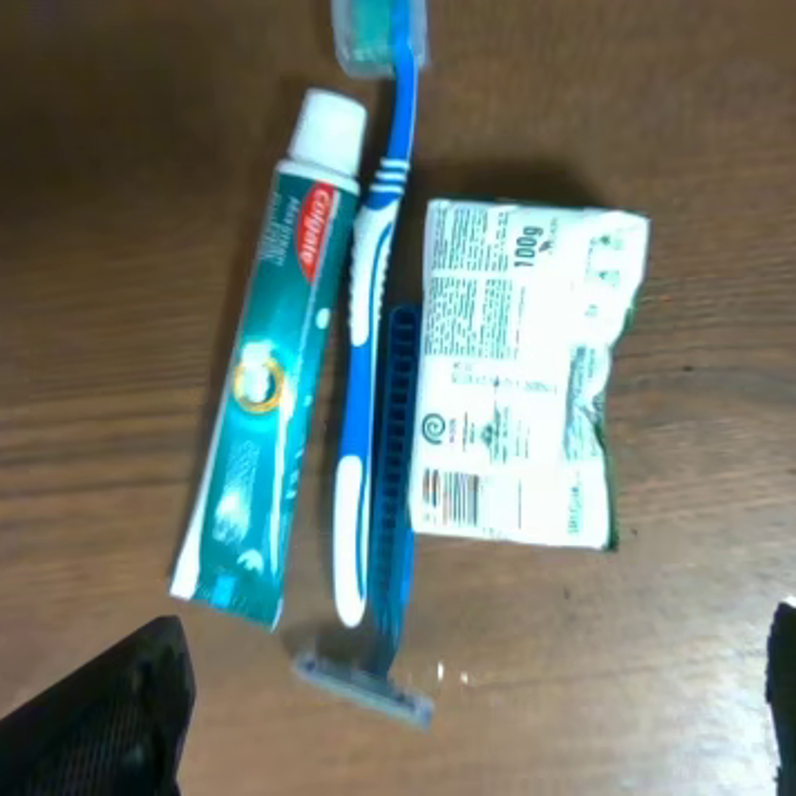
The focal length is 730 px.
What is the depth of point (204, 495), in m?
0.20
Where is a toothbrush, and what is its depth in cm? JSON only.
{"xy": [372, 32], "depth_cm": 19.2}
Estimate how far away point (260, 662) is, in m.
0.22
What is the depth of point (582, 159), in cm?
20.6
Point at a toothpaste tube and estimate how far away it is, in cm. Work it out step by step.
Pixel: (238, 535)
Opposite edges: (222, 610), (349, 102)
Apparent span = sqrt((349 - 222)^2 + (610 - 102)^2) = 524 px
Real span: about 14.5 cm
Depth = focal length * real span / apparent span = 730 * 14.5 / 524 = 20.2 cm
